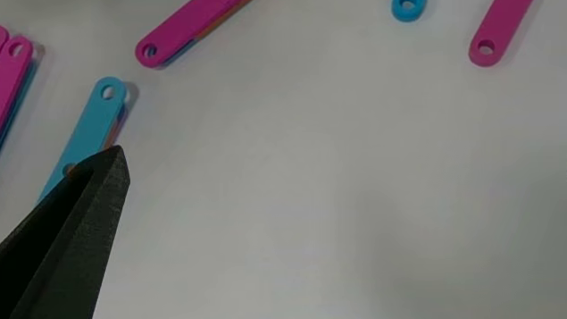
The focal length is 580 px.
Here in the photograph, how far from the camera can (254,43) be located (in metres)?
0.349

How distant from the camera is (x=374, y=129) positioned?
31.6 cm

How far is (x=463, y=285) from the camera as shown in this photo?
279 millimetres

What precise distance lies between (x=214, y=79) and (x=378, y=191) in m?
0.118

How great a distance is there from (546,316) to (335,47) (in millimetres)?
182

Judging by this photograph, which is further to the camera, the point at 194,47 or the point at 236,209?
the point at 194,47

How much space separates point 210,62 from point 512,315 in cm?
21.7

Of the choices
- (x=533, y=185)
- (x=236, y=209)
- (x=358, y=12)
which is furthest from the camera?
(x=358, y=12)

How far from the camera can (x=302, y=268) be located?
297mm

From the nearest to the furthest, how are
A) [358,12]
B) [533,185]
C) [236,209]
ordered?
[533,185]
[236,209]
[358,12]

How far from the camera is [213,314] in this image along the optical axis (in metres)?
0.298

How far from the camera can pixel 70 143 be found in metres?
0.336

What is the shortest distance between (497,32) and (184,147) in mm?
184

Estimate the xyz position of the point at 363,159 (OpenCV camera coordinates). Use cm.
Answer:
(4.3, 0.0, 31.1)

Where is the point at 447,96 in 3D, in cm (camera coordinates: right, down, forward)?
(8.9, -3.4, 31.4)

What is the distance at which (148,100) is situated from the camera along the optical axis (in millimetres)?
350

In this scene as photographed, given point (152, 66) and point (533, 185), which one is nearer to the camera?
point (533, 185)

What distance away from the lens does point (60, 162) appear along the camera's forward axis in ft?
1.096

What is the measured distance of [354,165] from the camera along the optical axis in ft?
1.021

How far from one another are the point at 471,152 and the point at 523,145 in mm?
27

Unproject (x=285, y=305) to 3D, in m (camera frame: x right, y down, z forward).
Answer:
(0.001, 0.074, 0.293)

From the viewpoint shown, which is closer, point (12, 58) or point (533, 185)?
point (533, 185)

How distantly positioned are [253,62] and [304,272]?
128mm
